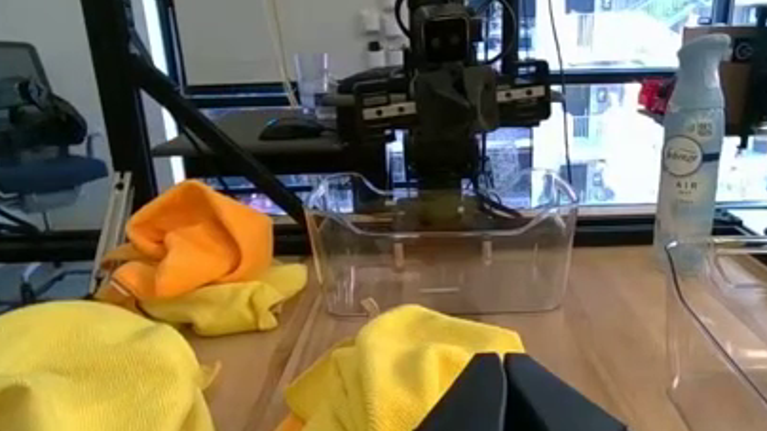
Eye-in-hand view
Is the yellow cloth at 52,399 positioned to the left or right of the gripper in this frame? left
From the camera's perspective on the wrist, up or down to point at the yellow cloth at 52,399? down
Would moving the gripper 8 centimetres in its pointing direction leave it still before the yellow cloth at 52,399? yep
